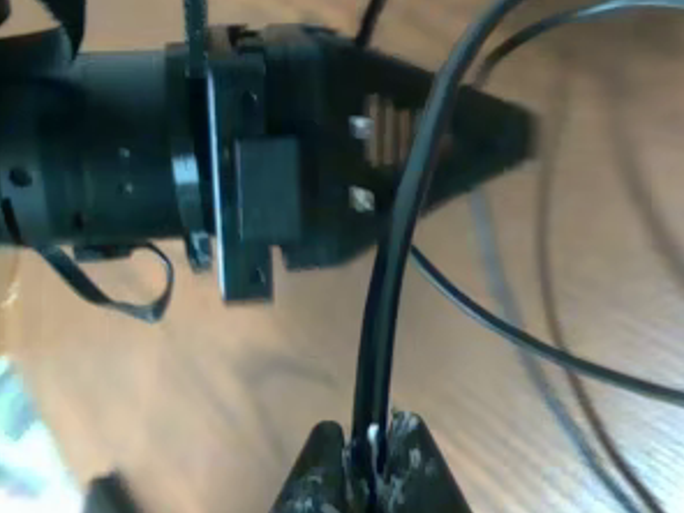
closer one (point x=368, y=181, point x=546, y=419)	Point x=368, y=181.
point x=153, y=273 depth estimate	0.594m.
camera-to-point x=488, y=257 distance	0.334m.
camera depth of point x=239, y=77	0.175m.
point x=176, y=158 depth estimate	0.195m.
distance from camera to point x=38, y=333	0.811m.
